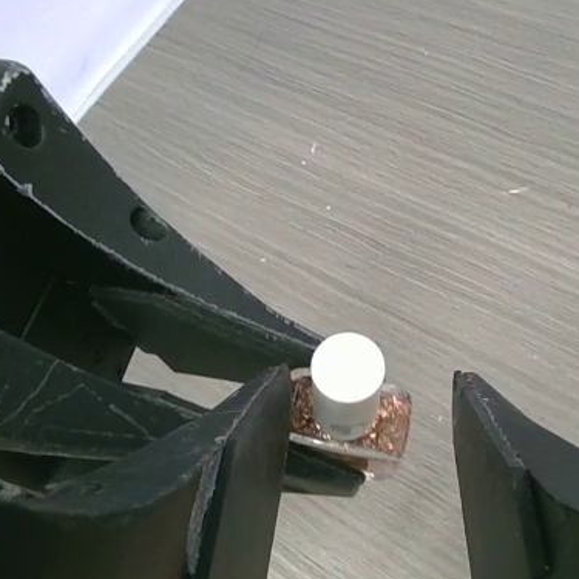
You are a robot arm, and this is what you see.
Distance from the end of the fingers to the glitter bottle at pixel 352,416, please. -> 1.6 centimetres.
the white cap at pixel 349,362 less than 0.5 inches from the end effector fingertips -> Nope.
